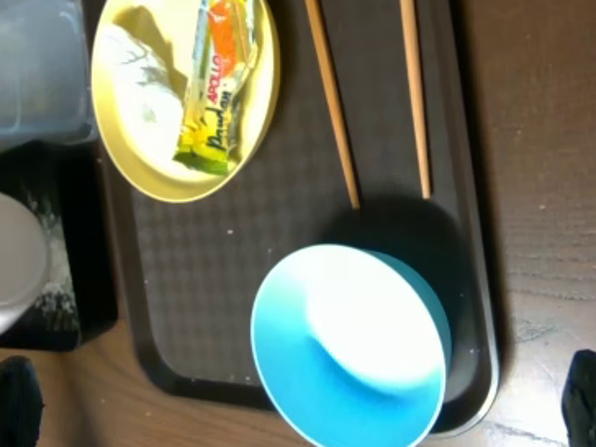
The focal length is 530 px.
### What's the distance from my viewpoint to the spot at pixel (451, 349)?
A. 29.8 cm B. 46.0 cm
A.

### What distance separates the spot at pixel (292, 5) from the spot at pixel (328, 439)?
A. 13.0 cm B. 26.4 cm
B.

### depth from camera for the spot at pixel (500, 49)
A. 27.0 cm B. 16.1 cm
A.

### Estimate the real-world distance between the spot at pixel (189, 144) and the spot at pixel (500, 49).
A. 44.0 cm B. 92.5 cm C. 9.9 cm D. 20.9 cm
D.

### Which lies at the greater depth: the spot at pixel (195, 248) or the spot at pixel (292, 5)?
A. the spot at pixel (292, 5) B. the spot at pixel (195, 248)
B.

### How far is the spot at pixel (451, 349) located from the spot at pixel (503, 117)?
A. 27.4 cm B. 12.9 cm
B.

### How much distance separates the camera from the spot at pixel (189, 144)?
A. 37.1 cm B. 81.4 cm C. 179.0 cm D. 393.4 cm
A.

